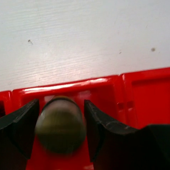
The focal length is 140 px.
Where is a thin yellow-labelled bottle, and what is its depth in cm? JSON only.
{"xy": [60, 128], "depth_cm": 8.8}
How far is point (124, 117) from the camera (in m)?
0.151
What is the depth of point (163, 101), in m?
0.226
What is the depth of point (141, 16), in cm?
23.2
